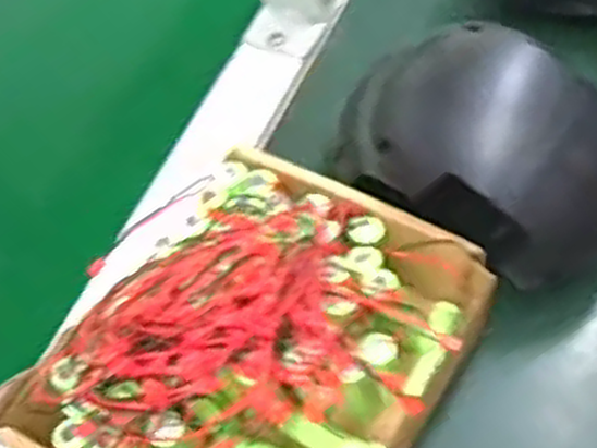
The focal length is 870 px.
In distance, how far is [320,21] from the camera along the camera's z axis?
1.785ft

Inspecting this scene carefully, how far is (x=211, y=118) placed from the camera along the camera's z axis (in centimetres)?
52.6

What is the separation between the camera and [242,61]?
543 millimetres

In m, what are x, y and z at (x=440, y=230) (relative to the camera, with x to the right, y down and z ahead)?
(0.064, 0.003, 0.386)

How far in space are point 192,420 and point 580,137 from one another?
208 mm

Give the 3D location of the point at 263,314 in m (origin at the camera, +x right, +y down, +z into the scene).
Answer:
(-0.012, 0.036, 0.349)

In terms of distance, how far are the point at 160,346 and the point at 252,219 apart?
0.078m

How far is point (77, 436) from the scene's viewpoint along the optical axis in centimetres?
36.5

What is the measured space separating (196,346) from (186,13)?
737 millimetres

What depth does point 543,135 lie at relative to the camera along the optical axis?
1.250 feet

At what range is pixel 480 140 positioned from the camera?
37.8 centimetres

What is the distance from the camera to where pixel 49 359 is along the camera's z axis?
0.379 m

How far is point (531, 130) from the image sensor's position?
1.244ft

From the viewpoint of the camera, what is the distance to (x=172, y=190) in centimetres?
49.0

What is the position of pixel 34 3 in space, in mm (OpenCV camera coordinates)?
(-236, -203, 935)
